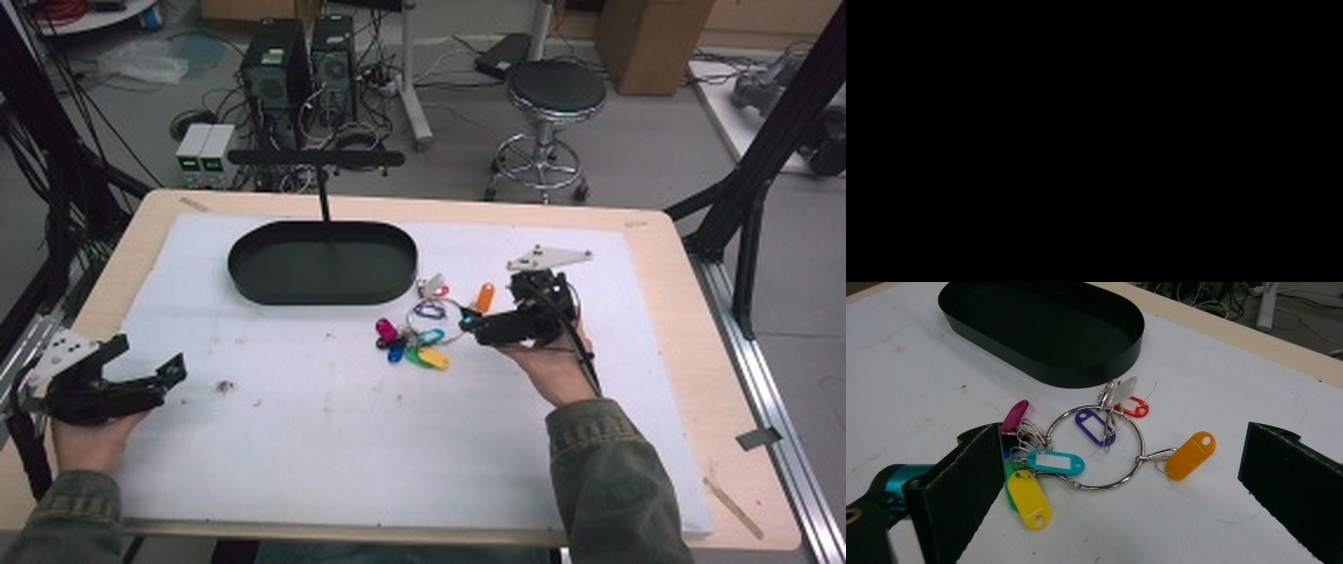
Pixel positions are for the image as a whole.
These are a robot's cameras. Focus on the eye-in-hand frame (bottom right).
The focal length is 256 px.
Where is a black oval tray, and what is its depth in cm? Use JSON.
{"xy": [1047, 330], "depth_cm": 33.3}
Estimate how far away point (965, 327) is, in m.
0.303
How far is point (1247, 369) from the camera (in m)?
0.283
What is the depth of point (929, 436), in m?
0.242
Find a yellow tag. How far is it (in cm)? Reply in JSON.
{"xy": [1029, 501], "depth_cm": 19.3}
